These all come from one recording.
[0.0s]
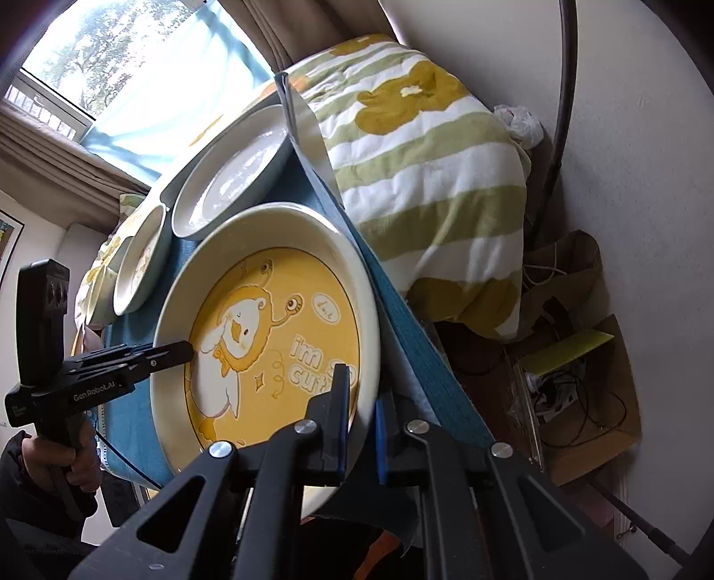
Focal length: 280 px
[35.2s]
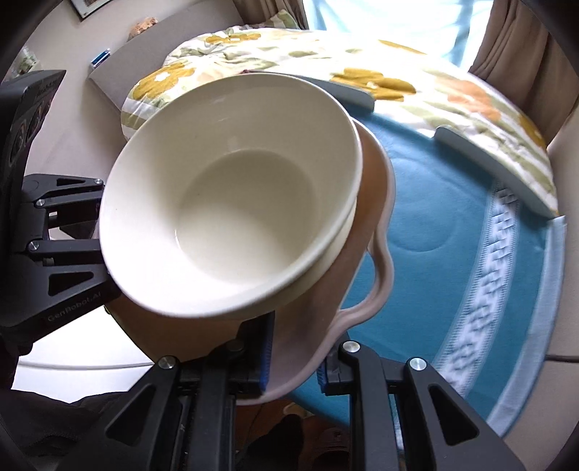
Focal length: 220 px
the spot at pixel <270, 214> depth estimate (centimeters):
10.7
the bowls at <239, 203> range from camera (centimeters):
11.2
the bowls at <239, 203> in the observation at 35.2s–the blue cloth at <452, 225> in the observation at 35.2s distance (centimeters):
21.8
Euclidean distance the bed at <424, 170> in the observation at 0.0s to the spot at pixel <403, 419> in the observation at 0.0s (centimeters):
35.6
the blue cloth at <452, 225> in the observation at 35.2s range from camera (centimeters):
19.2
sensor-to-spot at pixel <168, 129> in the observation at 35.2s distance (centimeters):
9.8
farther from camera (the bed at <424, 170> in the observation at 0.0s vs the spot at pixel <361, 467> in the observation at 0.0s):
bed at <424, 170> in the observation at 0.0s
